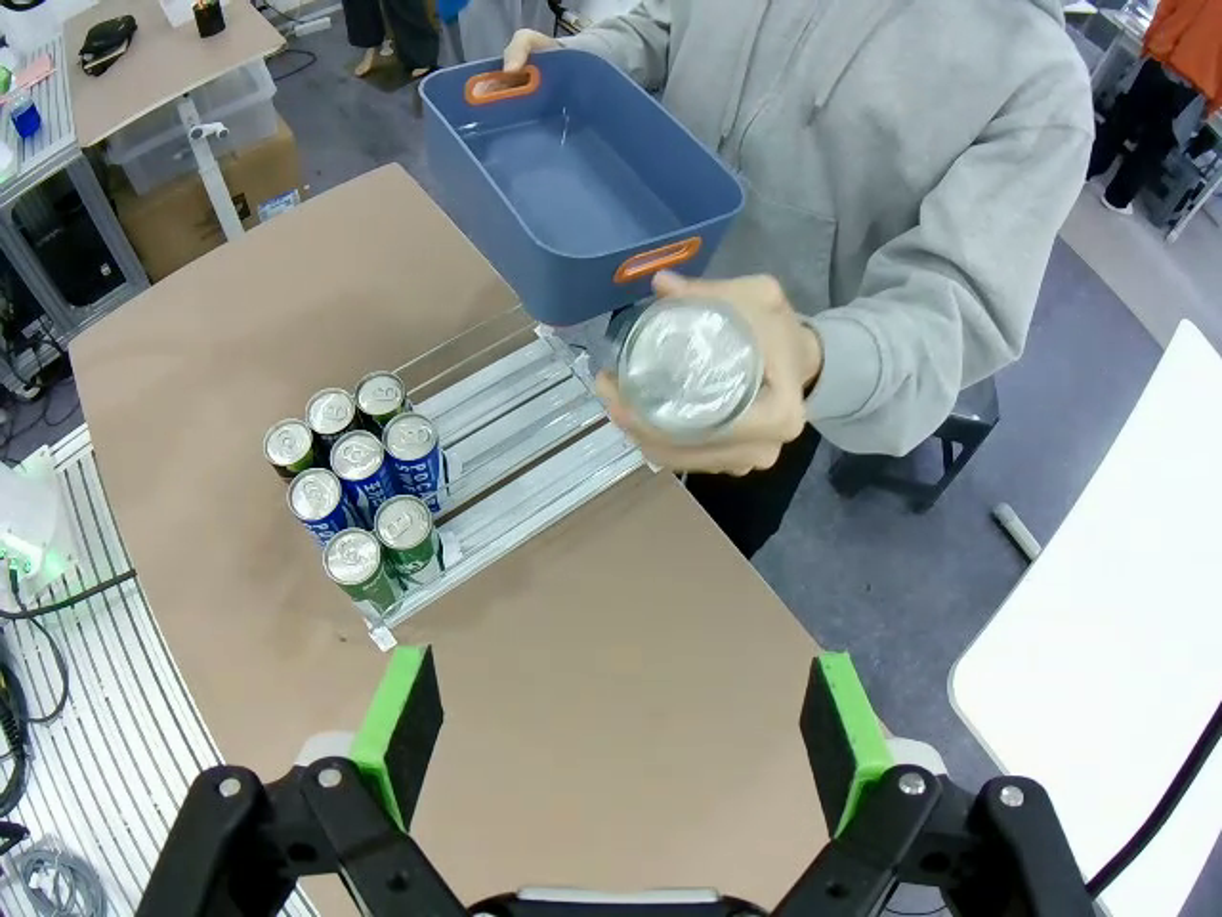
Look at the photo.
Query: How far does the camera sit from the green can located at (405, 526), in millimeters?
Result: It's roughly 583 millimeters from the lens.
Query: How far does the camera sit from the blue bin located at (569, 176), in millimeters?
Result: It's roughly 603 millimeters from the lens.
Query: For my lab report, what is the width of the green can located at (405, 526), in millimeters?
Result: Around 49 millimeters, I'd say.
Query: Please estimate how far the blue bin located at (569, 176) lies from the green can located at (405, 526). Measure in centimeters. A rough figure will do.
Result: Approximately 35 centimeters.
